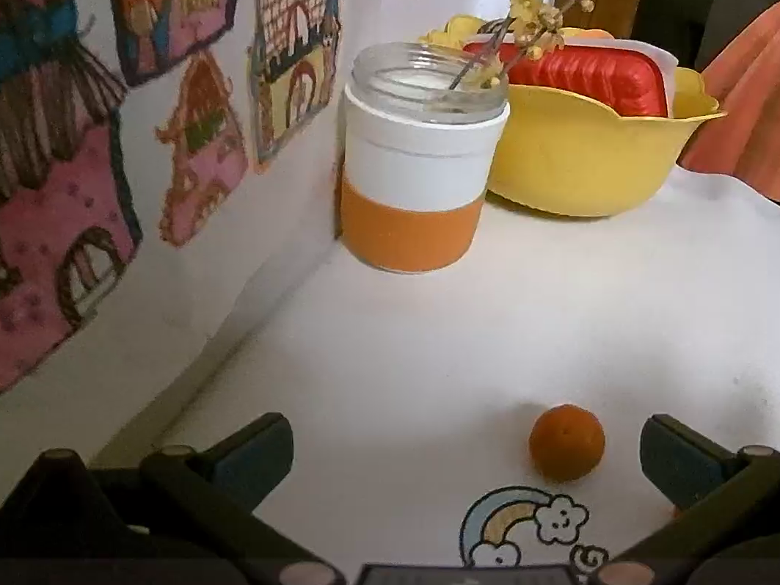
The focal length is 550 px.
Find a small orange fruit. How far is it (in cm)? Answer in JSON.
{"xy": [565, 435], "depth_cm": 20.0}
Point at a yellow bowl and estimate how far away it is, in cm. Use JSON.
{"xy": [565, 156], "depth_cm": 31.2}
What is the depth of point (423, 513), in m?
0.188
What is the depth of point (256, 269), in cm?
22.5
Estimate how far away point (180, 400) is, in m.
0.194
